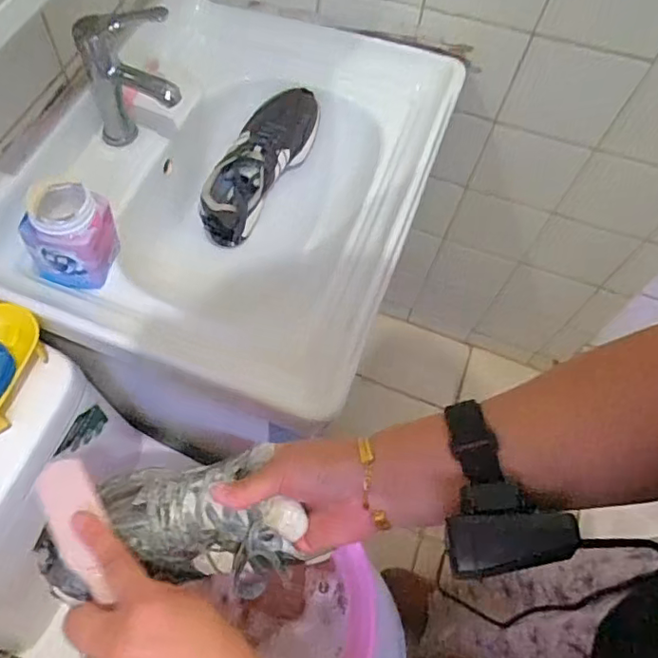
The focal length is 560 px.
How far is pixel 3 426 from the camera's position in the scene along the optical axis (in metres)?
0.599

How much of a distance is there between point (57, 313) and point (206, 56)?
57.2 cm

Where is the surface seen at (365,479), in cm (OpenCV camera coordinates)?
(2.2, 10.1, 39.0)

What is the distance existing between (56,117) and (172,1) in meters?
0.328

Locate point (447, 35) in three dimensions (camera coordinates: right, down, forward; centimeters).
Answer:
(17.1, -43.6, 85.0)

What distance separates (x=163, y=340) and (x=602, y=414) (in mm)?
440

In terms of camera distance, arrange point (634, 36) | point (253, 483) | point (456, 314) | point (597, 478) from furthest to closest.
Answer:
point (456, 314) > point (634, 36) > point (253, 483) > point (597, 478)

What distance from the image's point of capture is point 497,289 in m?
1.331

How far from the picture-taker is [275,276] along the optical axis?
86.3cm

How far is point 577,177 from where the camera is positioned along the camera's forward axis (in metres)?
1.002

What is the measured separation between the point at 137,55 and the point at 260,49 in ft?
0.720

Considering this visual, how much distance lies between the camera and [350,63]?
940 millimetres

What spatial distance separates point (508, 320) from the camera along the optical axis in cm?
142.3

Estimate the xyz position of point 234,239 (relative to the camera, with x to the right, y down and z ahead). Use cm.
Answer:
(-15.8, -14.6, 90.1)

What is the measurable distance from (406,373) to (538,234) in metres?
0.548

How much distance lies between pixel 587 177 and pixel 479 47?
30.0 centimetres

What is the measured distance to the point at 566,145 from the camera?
3.114 feet

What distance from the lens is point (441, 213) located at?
3.829 ft

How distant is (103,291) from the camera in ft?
2.183

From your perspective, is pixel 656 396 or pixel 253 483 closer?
pixel 656 396

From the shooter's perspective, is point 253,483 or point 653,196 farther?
point 653,196

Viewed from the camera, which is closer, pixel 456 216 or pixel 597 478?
pixel 597 478

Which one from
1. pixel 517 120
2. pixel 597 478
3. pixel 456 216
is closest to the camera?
pixel 597 478
